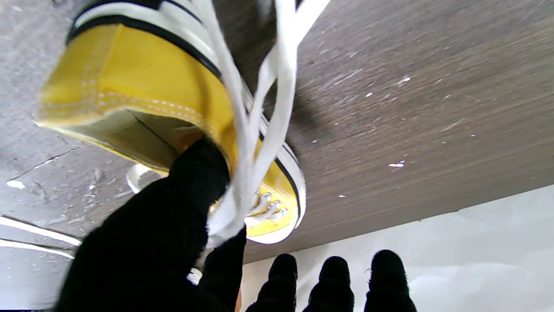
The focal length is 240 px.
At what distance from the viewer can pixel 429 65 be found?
0.143 metres

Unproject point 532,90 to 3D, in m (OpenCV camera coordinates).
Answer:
(0.201, -0.059, 0.176)

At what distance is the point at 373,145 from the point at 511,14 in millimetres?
112

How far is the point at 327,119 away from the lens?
17.1 cm

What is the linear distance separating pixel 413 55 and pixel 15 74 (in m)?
0.209

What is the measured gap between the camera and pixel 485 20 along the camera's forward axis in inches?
4.83

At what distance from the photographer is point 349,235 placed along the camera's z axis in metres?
0.454

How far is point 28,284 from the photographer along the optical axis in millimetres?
401

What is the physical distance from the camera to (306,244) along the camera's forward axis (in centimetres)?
46.1

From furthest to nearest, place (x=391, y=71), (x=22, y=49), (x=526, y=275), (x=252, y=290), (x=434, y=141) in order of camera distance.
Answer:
(x=252, y=290)
(x=526, y=275)
(x=434, y=141)
(x=391, y=71)
(x=22, y=49)

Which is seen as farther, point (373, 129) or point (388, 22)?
point (373, 129)

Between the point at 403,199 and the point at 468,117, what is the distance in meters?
0.166

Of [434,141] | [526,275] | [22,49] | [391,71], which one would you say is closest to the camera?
[22,49]

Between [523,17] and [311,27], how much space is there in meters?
0.118

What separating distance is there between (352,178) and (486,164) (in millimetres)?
169

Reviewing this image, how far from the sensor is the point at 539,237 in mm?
370

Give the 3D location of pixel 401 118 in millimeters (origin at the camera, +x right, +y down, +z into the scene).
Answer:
(103, -39, 182)

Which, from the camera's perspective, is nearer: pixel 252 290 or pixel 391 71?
pixel 391 71

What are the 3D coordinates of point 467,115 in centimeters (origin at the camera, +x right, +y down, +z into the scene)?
(16.4, -4.3, 19.2)

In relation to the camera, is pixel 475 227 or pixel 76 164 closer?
pixel 76 164

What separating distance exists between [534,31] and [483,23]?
3.9 centimetres

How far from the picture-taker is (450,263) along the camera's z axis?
396 mm

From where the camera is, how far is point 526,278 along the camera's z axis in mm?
353
